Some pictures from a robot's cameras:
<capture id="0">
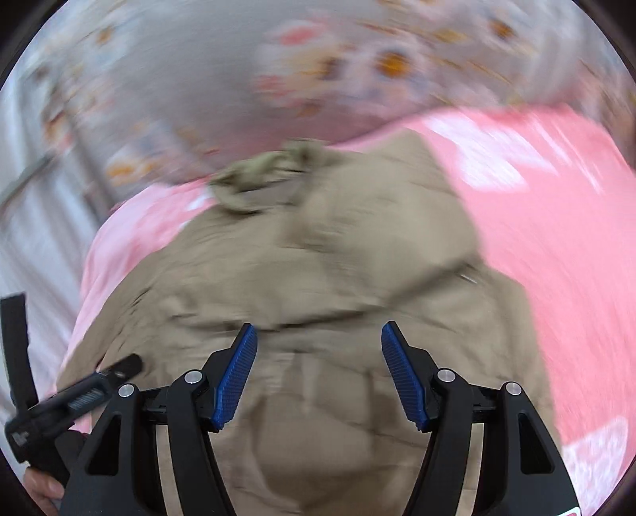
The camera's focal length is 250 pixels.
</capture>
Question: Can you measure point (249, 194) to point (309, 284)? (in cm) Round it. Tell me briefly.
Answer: Best guess: 27 cm.

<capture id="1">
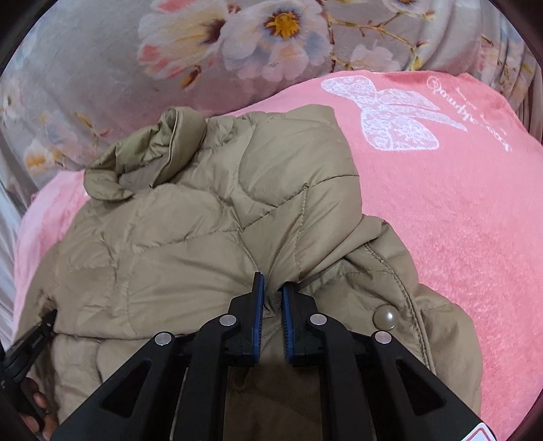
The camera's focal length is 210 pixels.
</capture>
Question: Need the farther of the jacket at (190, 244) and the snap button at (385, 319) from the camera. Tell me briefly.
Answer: It would be the jacket.

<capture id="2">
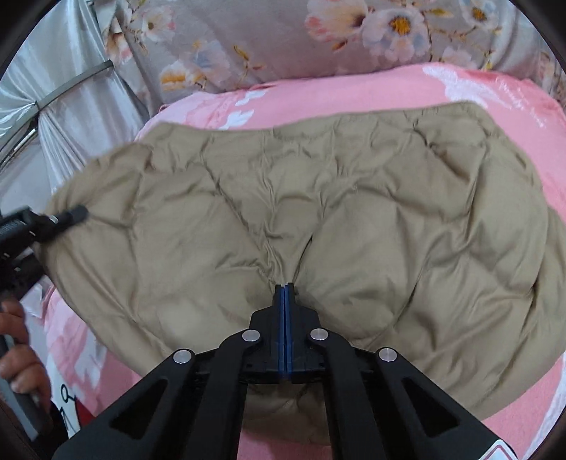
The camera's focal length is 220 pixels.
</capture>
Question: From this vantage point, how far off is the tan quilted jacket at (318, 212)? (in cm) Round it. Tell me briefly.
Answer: It's 16 cm away.

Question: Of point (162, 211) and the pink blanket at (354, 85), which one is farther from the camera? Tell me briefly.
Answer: It would be the pink blanket at (354, 85).

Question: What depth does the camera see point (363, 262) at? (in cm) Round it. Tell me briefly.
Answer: 12 cm or so.

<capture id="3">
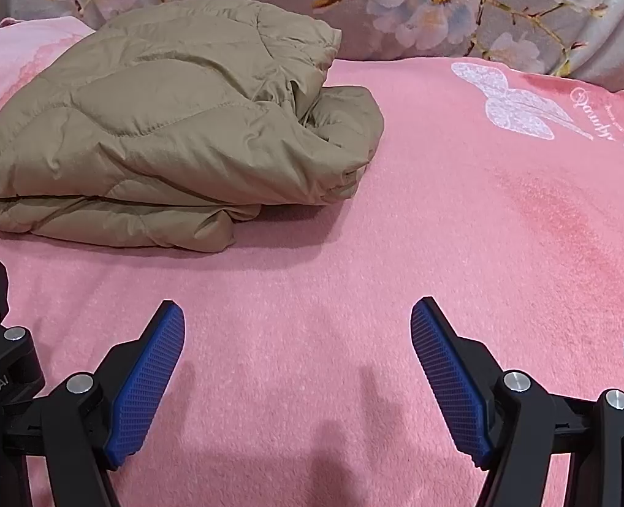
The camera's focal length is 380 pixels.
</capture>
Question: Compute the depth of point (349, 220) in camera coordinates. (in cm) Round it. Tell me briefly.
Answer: I'd estimate 25 cm.

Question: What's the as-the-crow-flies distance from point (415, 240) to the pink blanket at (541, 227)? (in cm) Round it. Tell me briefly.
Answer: It comes to 11 cm.

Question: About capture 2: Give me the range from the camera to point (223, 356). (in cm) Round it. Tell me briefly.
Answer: About 7 cm from the camera.

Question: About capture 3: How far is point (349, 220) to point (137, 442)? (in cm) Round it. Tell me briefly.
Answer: Estimated: 20 cm.

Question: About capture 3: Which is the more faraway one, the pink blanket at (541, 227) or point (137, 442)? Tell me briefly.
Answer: The pink blanket at (541, 227) is further.

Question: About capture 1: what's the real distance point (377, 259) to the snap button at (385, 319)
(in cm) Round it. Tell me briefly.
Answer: Best guess: 3 cm.

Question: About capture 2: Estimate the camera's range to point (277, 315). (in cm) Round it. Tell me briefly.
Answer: Close to 10 cm.

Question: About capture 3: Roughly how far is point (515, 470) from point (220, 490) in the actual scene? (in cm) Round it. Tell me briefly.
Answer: Somewhere around 11 cm.

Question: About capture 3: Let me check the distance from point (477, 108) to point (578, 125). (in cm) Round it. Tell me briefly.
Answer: About 25 cm apart.

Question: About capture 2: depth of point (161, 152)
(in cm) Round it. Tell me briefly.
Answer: Approximately 24 cm.

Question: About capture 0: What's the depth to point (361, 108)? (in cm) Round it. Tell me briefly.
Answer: Roughly 42 cm.

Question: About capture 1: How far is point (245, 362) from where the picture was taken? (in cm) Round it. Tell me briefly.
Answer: 6 cm from the camera.

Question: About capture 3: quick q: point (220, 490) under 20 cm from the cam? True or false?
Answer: True.

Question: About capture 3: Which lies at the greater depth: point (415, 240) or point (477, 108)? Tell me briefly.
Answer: Point (477, 108) is deeper.

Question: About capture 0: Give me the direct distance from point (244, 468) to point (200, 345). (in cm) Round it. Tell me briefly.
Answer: About 14 cm.

